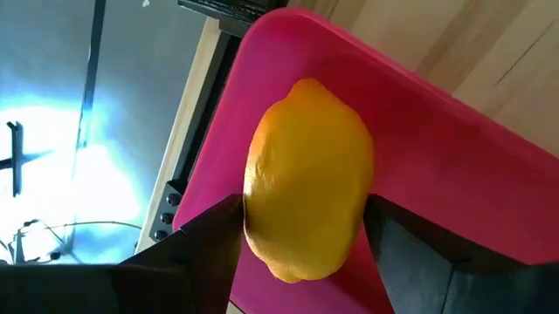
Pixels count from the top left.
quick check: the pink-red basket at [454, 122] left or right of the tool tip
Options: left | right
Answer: right
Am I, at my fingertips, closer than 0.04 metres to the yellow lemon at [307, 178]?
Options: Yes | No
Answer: Yes
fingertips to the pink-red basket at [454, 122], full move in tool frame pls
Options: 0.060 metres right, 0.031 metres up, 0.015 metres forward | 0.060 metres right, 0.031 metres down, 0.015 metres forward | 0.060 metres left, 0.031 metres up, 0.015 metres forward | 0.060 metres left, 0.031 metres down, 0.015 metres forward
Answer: 0.060 metres right, 0.031 metres up, 0.015 metres forward
